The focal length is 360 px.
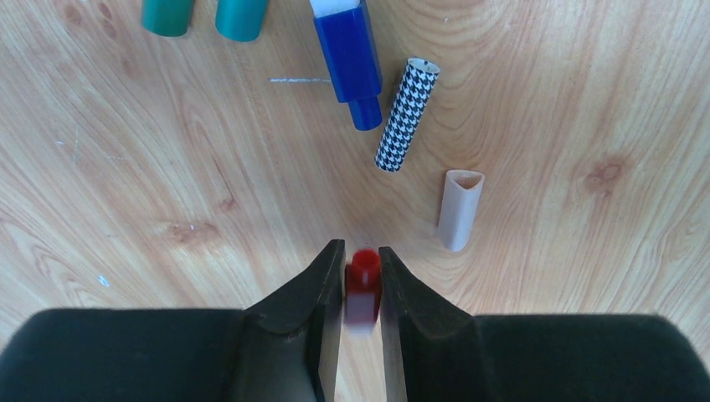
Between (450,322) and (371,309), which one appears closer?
(450,322)

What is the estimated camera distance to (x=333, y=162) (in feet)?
0.431

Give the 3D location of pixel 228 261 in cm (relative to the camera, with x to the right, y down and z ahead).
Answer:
(-6.5, 2.8, 17.6)

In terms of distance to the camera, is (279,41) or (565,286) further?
(565,286)

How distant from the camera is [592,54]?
9.8cm

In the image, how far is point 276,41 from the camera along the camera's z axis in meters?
0.107

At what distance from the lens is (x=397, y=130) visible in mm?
110

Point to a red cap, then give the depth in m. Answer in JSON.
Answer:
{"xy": [363, 289], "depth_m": 0.127}

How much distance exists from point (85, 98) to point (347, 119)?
9.4cm

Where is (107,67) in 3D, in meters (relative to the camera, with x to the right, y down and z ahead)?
(-0.084, -0.046, 0.119)

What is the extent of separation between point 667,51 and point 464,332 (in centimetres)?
10.5

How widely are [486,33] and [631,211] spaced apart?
0.085 m

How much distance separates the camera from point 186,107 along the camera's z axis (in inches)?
4.91

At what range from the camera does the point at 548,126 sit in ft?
0.370

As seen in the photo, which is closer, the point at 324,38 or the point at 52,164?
the point at 324,38

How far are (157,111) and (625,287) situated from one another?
19.9 centimetres

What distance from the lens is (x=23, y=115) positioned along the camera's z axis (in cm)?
13.5

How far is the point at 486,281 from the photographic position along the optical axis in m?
0.162
